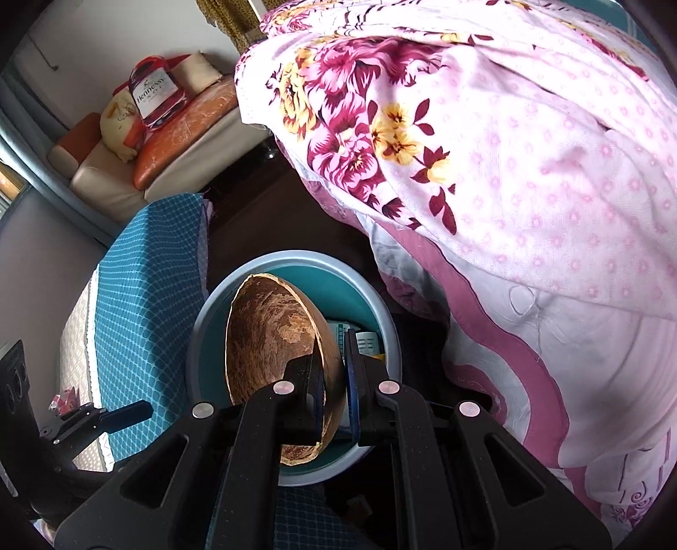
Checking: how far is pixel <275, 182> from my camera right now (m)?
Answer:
1.135 meters
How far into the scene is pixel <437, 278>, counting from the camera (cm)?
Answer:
23.1 centimeters
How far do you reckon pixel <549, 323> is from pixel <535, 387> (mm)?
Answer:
87 millimeters
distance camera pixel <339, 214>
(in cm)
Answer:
56.8 centimeters
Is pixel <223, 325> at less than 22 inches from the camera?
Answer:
Yes
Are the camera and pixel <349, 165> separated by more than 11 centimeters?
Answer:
Yes
